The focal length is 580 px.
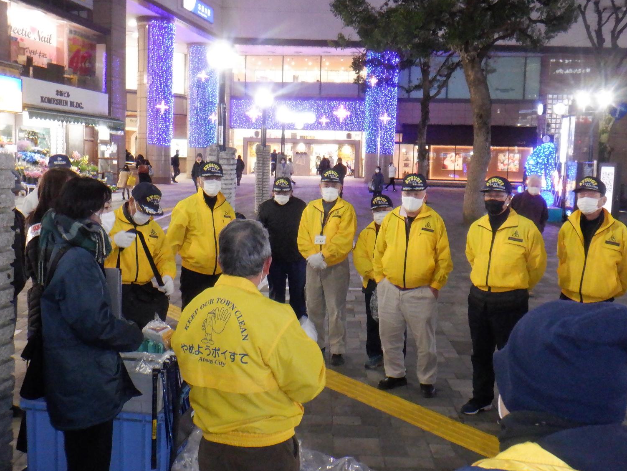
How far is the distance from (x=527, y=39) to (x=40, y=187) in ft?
54.9

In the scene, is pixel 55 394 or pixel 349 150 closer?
pixel 55 394

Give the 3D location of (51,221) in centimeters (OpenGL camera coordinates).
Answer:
(-128, 7, -286)

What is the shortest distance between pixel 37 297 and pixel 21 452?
3.57ft

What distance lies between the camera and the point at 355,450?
434cm

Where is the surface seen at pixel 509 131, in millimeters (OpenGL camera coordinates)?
(12718, 6763, -37540)

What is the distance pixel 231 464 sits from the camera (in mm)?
2381

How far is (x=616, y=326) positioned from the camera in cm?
129

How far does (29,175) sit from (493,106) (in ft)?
102

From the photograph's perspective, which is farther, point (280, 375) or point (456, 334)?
point (456, 334)

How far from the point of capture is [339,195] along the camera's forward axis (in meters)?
7.00

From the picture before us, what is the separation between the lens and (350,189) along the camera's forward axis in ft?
110

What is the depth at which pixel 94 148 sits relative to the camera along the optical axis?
78.6 feet

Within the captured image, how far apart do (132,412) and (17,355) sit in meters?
3.60

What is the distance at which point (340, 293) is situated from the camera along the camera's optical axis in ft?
21.0

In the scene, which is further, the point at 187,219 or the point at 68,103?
the point at 68,103

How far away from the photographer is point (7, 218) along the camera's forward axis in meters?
3.30

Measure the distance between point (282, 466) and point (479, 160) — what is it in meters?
16.7

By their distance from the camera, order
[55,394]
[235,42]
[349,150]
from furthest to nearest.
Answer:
1. [349,150]
2. [235,42]
3. [55,394]

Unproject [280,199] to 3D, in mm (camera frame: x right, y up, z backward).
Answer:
(-390, 419, -6856)

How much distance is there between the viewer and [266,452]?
93.5 inches

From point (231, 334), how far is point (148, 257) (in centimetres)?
294

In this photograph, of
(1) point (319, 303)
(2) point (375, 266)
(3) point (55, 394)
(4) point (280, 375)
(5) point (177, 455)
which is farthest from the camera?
(1) point (319, 303)
